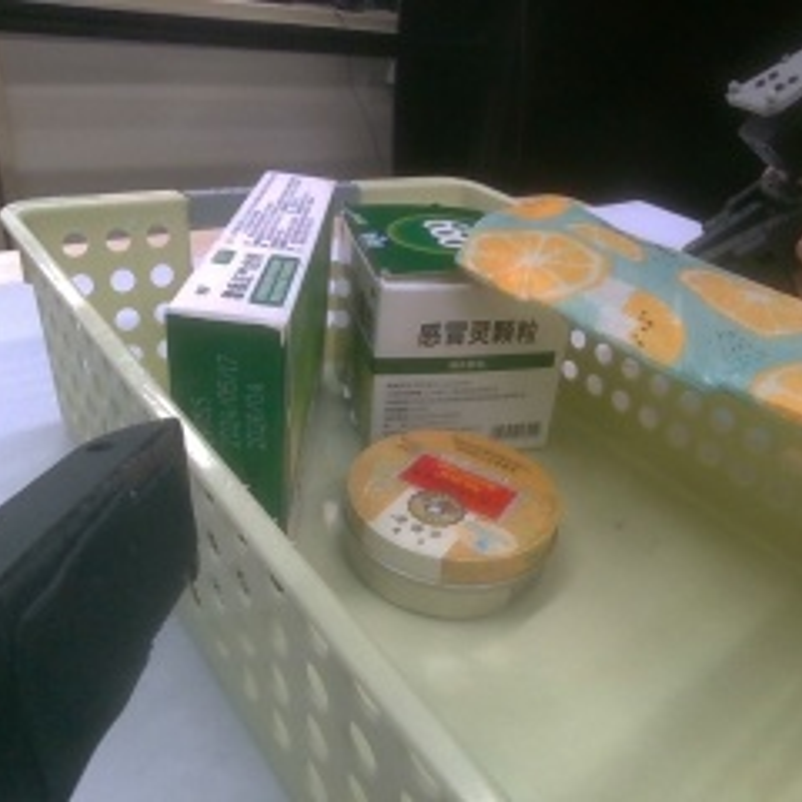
Width-wise, the round tin comes in at 6.3 cm.
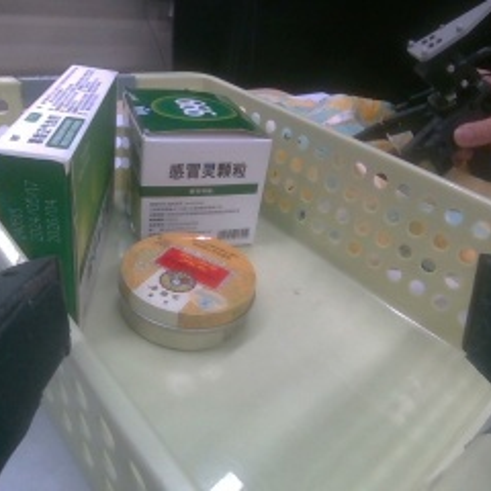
Width-wise, the small round tin comes in at 6.5 cm.
